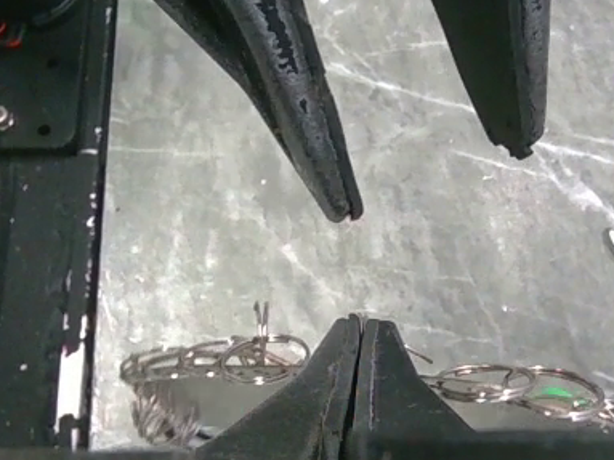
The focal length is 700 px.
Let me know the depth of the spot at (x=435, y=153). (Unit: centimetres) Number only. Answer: 38.6
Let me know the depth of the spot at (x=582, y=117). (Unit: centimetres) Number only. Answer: 39.8
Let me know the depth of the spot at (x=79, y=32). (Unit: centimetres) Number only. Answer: 39.5
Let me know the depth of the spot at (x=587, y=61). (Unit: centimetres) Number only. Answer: 41.2
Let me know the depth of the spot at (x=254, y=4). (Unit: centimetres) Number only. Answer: 9.5
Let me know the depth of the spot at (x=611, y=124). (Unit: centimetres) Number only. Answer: 39.7
